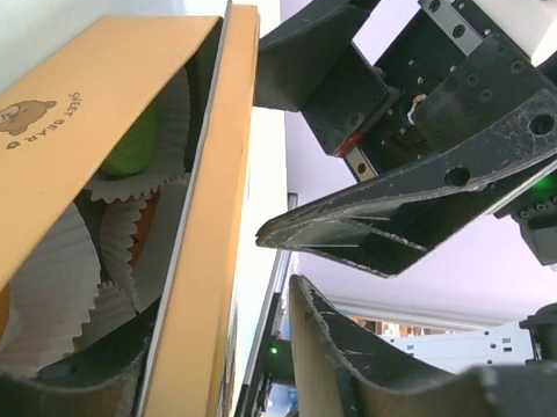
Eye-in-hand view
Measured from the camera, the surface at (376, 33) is 64.7 cm away.
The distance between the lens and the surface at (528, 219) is 30.3 cm.
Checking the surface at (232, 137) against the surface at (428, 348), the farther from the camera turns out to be the surface at (428, 348).
